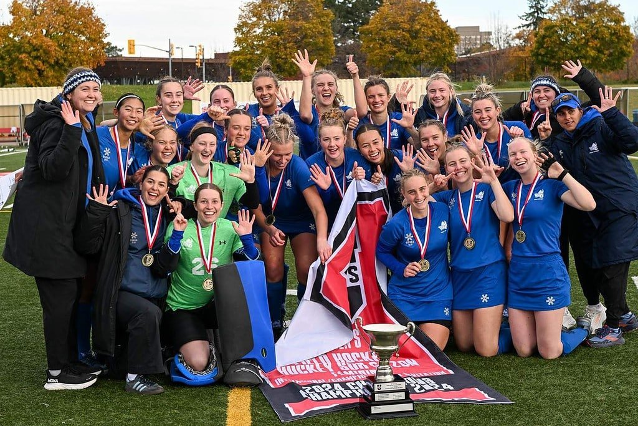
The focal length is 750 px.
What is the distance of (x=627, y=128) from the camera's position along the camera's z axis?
16.8 feet

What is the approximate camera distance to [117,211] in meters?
4.59

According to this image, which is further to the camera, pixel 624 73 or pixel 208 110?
pixel 624 73

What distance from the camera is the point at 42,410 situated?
4.18 m

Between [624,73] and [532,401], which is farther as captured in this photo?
[624,73]

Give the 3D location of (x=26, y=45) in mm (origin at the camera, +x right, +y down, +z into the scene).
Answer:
(-15764, -9032, 40219)

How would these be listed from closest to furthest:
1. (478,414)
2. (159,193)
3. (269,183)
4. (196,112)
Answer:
1. (478,414)
2. (159,193)
3. (269,183)
4. (196,112)

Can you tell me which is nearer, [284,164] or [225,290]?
[225,290]

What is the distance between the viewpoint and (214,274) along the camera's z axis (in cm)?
464

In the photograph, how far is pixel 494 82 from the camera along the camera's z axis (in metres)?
46.6

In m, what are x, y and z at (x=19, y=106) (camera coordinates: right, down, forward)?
(-13.25, -4.68, 32.97)

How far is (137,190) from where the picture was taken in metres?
4.75

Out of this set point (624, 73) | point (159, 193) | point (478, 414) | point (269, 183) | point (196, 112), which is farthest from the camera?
point (624, 73)

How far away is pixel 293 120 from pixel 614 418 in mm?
3355

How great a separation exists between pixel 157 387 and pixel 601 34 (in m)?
42.0

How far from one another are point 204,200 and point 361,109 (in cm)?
210

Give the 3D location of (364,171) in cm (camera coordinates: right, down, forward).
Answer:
(34, -31, 548)

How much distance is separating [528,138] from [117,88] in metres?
48.4

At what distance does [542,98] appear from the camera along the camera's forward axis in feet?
19.5

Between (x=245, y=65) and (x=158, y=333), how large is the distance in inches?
1608

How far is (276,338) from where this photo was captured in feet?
18.1

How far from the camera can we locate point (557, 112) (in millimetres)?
5418

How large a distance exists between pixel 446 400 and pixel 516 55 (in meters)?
48.9
